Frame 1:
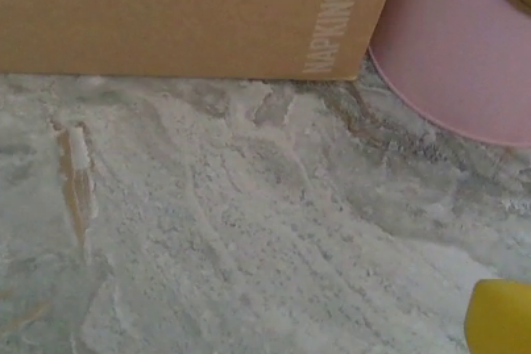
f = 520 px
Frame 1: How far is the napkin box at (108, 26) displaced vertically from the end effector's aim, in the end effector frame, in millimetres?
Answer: In the end effector frame, the vertical misalignment between the approach axis and the napkin box at (108, 26) is 18 mm up.
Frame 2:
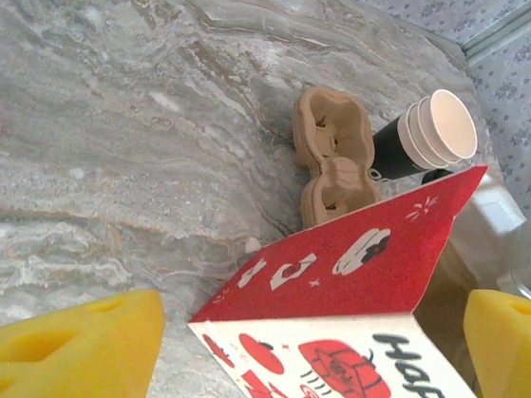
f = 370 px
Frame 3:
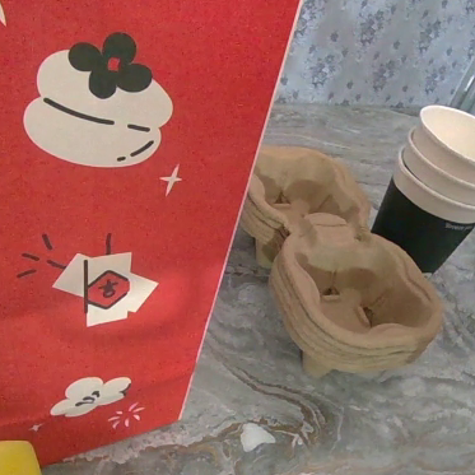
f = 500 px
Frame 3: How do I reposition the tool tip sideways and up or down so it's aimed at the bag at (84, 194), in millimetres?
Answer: The gripper is lined up with the bag at (84, 194) once it moves 64 mm left and 29 mm up.
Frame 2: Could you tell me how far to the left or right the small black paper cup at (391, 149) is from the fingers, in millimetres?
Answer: With respect to the gripper tips, the lateral displacement of the small black paper cup at (391, 149) is 98 mm right.
